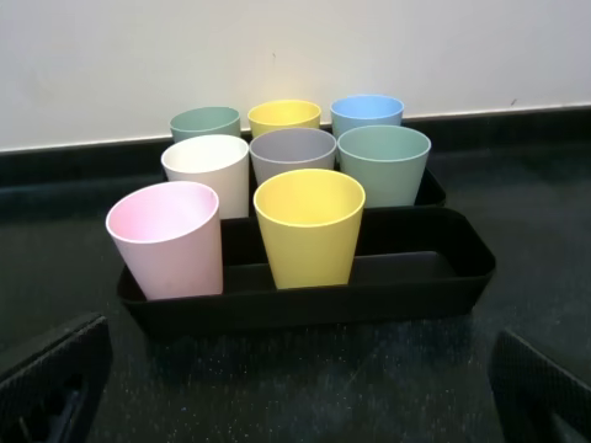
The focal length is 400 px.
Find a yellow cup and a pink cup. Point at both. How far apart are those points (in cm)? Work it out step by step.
Yellow cup: pixel (308, 201), depth ≈ 31.7 cm
Pink cup: pixel (163, 219), depth ≈ 31.8 cm
Offset in the image plane ≈ 11.7 cm
Depth offset = 31.8 − 31.7 = 0.1 cm
Straight-line distance = √(offset in the image plane² + depth offset²) = √(11.7² + 0.1²) = 11.7 cm
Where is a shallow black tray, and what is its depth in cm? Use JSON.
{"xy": [424, 262], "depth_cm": 34.5}
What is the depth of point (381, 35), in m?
0.463
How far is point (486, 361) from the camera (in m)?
0.261
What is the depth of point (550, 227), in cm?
36.6
